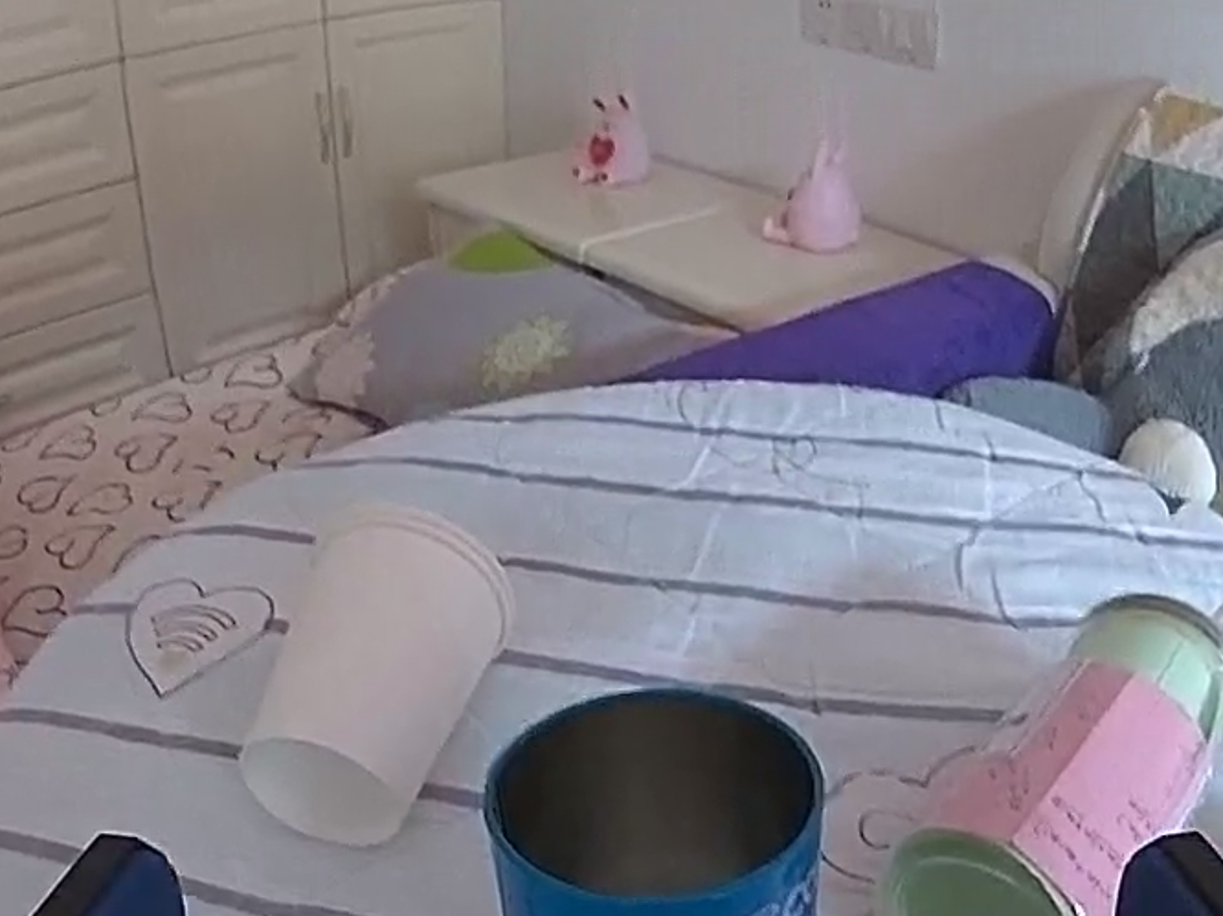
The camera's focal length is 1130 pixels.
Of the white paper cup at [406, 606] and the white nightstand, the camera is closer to the white paper cup.
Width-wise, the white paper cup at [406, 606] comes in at 6.0 cm.
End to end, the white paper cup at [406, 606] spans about 11.0 cm.
